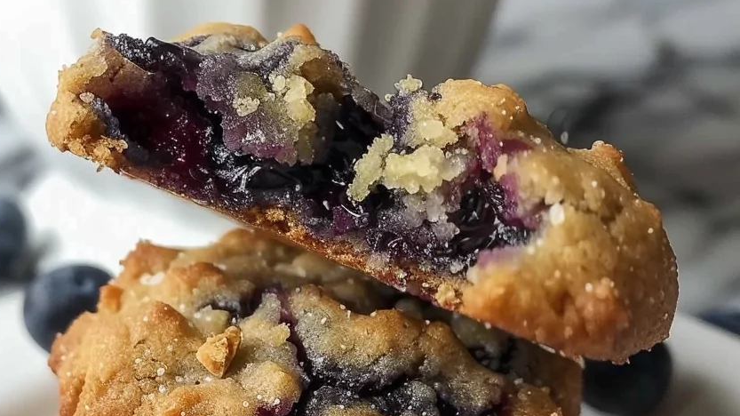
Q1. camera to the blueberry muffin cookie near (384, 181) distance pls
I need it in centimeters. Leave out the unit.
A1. 19.3

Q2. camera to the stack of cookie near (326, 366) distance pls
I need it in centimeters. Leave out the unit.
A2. 20.7

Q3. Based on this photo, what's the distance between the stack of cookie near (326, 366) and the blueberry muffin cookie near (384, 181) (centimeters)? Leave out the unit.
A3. 2.6

